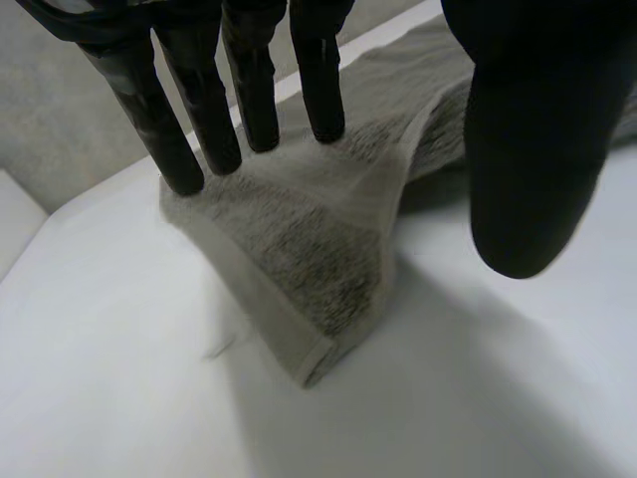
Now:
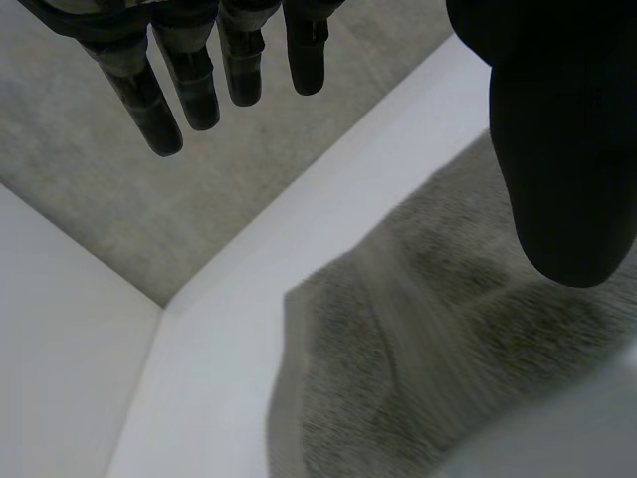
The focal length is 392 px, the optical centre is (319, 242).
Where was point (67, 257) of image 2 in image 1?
out of view
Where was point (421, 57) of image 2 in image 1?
[372, 26]
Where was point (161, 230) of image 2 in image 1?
[63, 128]
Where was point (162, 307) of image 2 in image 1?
[48, 213]
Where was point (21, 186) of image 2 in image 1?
out of view
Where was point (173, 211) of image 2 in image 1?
[81, 110]
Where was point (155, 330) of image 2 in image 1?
[35, 233]
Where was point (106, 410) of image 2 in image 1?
out of view
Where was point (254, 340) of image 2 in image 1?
[150, 234]
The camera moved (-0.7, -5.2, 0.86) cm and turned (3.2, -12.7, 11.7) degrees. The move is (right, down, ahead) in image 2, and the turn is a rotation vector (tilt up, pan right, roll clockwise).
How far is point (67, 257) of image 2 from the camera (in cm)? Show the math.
Same point in image 1: out of view, so can't triangulate
Estimated depth ≈ 60.2 cm
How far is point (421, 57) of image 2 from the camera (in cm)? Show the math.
Same point in image 1: (372, 26)
Lens distortion: small
Corrected for the turn = (372, 26) rotated by (-3.2, 12.7, -11.7) degrees = (416, 30)
Shift in y = 30 - 57 = -27 px
Pixels from centre = 30 - 242 = -212 px
Depth = (focal length × move down - pixels from centre × move ahead) / shift = (392 × (-5.2) - (-212) × 0.86) / (-27) = (-2038.4 - (-182.32)) / (-27) = -1856.08 / (-27) = 68.7 cm
